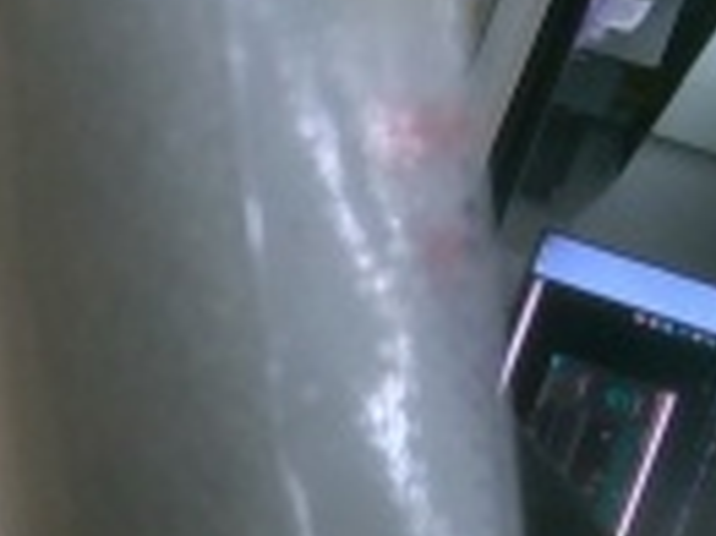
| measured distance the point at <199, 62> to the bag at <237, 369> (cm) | 1.7 |
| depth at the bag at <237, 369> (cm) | 6.5 |
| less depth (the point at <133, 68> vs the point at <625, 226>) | point at <133, 68> |
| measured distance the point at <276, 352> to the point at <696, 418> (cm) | 368.8 |
